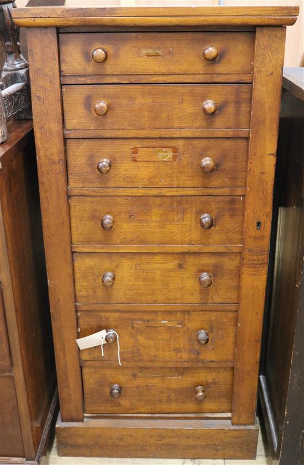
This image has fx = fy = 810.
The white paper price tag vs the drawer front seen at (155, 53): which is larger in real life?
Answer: the drawer front
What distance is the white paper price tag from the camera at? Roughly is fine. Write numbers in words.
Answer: two hundred ten centimetres
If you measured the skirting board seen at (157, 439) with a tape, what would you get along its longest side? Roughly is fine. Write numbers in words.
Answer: fifty-four centimetres
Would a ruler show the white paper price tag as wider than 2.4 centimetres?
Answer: yes
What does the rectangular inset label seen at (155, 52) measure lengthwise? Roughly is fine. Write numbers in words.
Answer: seven centimetres
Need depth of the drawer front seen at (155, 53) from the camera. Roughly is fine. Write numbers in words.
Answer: one hundred eighty-three centimetres
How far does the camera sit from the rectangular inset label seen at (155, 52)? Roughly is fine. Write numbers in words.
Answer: one hundred eighty-three centimetres
